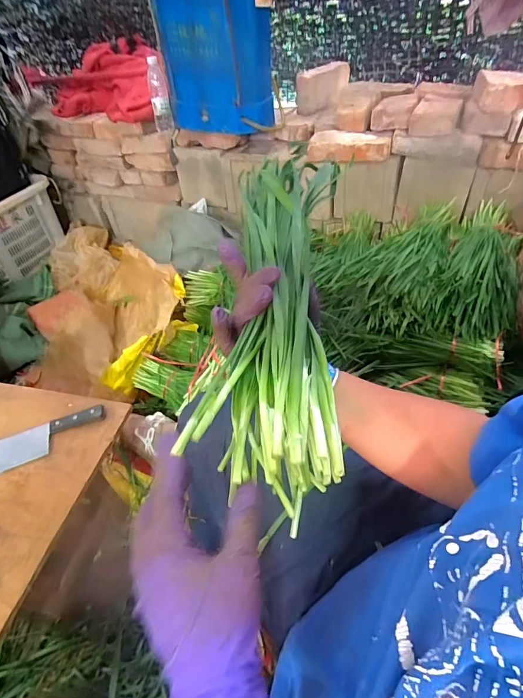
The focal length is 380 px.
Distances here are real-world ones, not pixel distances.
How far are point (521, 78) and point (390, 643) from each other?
5.047ft

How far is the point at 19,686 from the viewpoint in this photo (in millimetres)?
671

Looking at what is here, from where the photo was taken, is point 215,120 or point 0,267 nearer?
point 215,120

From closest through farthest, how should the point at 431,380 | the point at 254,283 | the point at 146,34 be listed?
the point at 254,283
the point at 431,380
the point at 146,34

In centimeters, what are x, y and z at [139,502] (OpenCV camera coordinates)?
(-28.0, 35.3, 88.2)

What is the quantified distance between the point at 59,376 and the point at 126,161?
92.7 cm

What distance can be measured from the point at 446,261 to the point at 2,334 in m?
1.308

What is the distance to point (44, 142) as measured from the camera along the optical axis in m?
1.714

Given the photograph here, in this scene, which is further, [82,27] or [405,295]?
[82,27]

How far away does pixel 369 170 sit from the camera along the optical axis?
1156 millimetres

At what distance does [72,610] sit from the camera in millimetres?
762

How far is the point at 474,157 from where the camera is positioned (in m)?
1.081

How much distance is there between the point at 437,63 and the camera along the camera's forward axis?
127.2 cm

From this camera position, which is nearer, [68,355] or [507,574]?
[507,574]

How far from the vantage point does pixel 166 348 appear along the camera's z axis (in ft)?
3.508

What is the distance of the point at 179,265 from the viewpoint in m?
1.339

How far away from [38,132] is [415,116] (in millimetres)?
1540

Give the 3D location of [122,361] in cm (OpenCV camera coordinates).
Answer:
(-36.7, 3.2, 102.2)

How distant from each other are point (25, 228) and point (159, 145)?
2.098 feet

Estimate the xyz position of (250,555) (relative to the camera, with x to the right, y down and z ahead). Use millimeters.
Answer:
(-6, 130, 240)

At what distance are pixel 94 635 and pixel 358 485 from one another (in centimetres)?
64.6

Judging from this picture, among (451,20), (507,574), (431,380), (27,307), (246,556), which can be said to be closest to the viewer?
(507,574)

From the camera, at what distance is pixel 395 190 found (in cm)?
118.0
